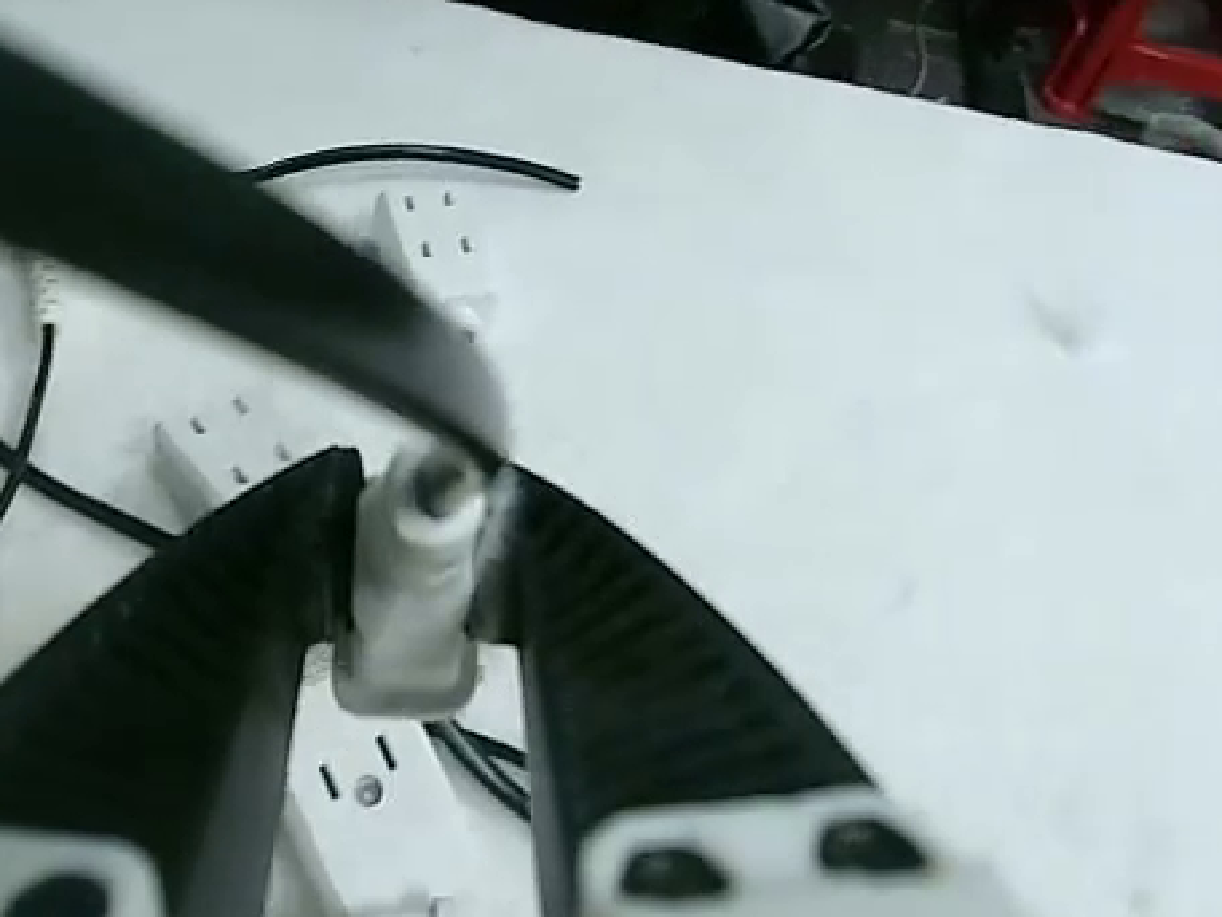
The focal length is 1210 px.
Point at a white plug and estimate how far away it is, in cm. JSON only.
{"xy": [411, 585], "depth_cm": 12.2}
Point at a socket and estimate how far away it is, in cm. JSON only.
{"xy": [365, 786], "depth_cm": 23.4}
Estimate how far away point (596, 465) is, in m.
0.327
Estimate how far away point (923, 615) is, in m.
0.301
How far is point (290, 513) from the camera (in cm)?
12.2
